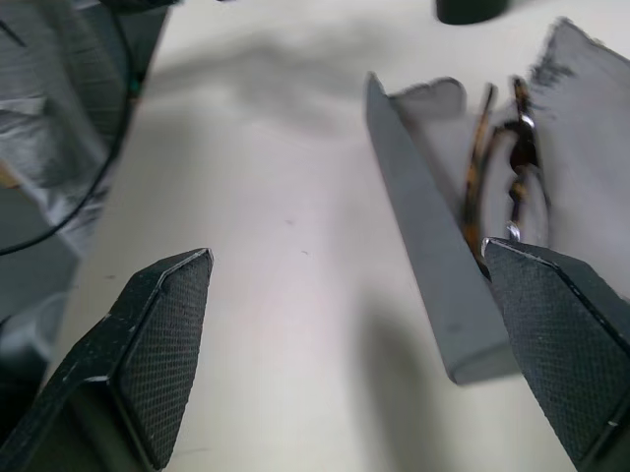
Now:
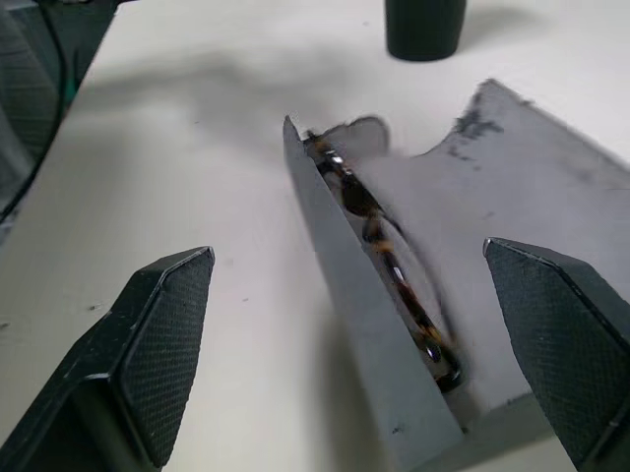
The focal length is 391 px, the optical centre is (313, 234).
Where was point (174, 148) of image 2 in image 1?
[233, 125]
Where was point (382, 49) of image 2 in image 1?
[430, 15]
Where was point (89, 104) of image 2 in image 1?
[155, 91]
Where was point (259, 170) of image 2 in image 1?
[310, 140]
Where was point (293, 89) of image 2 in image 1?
[341, 62]
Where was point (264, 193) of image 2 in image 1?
[315, 160]
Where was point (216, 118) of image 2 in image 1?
[269, 95]
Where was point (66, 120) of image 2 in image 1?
[137, 106]
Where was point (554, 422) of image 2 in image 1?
on the gripper
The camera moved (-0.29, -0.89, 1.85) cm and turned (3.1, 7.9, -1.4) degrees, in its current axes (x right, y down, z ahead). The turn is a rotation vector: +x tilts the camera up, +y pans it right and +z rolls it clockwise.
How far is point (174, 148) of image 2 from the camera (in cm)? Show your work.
Same point in image 1: (233, 125)
Lens distortion: small
Without the rotation = (233, 125) rotated by (-3.1, -7.9, 1.4) degrees = (179, 141)
Shift in y = 141 - 148 = -7 px, too small to triangulate
Estimated depth ≈ 25.3 cm
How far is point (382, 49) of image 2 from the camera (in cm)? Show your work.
Same point in image 1: (430, 15)
Lens distortion: small
Without the rotation = (430, 15) rotated by (-3.1, -7.9, 1.4) degrees = (376, 50)
Shift in x = 376 - 382 = -6 px, too small to triangulate
Estimated depth ≈ 33.7 cm
